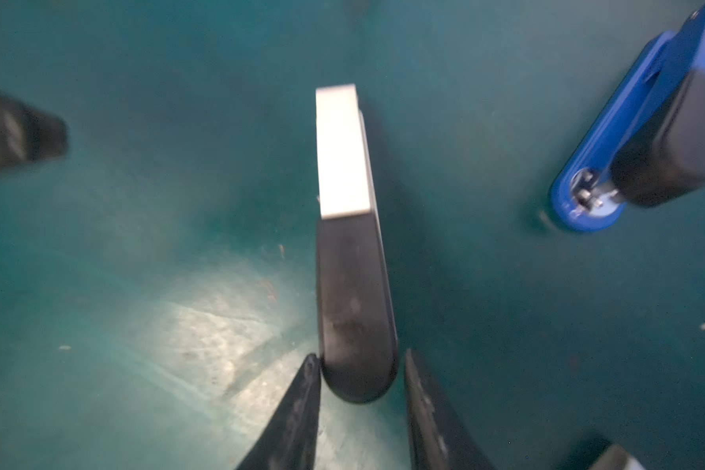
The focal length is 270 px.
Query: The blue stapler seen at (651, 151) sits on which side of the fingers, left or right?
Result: I'm going with right.
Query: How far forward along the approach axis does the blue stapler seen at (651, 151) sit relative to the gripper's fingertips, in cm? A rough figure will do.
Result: Roughly 5 cm ahead of the tips.
